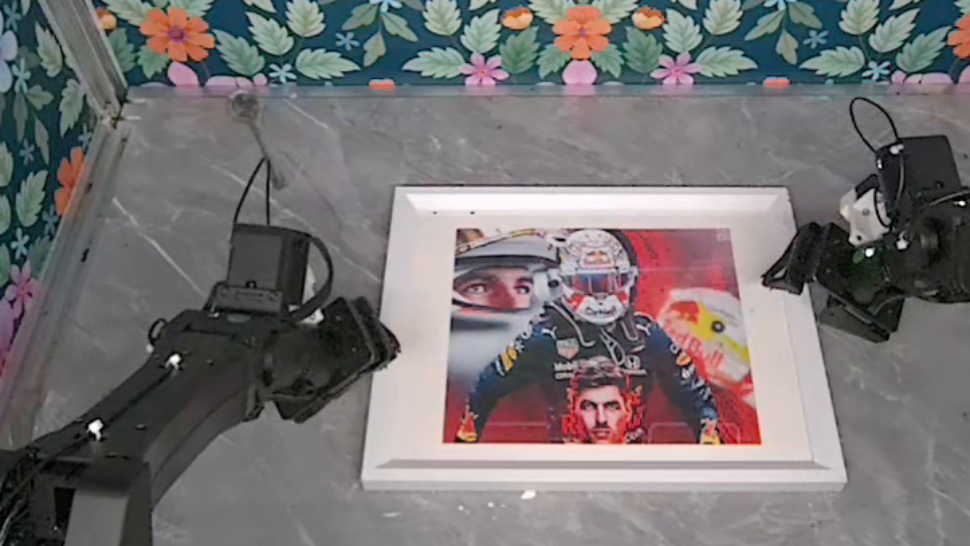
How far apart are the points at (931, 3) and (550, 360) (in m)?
0.620
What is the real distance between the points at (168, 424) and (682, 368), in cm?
55.6
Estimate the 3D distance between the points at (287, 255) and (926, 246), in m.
0.488
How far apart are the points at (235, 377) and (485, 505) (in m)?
0.351
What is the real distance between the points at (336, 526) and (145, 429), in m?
0.408
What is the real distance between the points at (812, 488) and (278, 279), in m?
0.520
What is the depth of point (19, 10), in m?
1.072
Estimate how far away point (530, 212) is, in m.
1.119
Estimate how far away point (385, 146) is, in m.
1.174
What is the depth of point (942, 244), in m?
0.737
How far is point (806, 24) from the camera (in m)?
1.189
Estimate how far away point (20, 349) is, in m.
1.055
